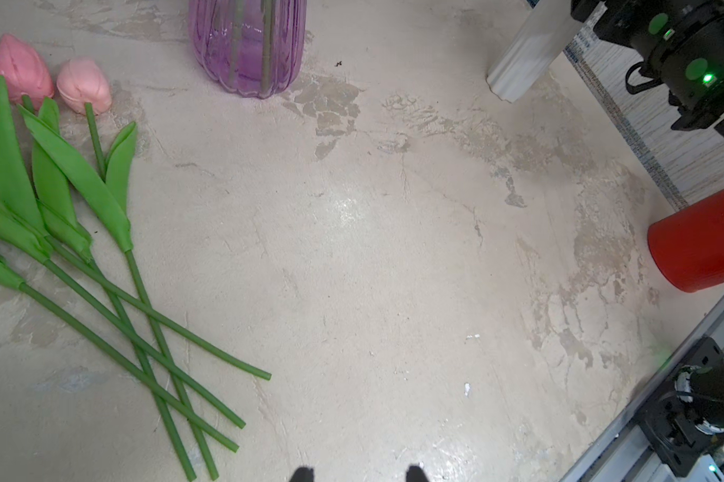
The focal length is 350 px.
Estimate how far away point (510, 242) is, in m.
0.414
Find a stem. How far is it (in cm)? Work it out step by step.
Pixel: (26, 289)
Edges: (22, 284), (236, 450)
Apparent size = √((236 − 22)² + (450 − 284)²) = 271 px
Real size ≈ 17.6 cm
Depth = focal length × real size / apparent size = 350 × 17.6 / 271 = 22.7 cm
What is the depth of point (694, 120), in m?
0.331
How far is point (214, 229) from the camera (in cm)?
29.8
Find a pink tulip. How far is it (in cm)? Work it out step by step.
Pixel: (82, 82)
Edges: (65, 100), (104, 74)
Apparent size = √((104 − 65)² + (100 − 74)²) = 47 px
Real size ≈ 3.5 cm
Depth = focal length × real size / apparent size = 350 × 3.5 / 47 = 26.1 cm
